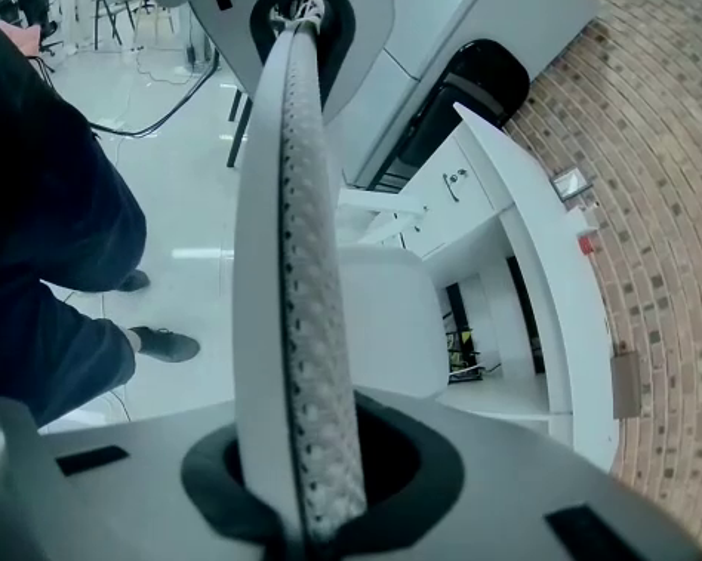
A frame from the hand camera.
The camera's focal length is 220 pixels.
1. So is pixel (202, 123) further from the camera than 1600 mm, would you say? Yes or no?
no
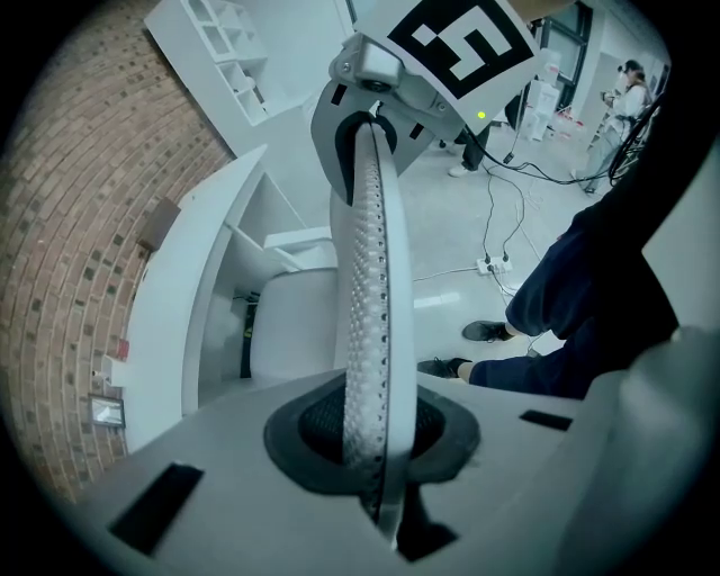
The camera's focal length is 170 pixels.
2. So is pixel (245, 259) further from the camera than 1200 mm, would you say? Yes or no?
no
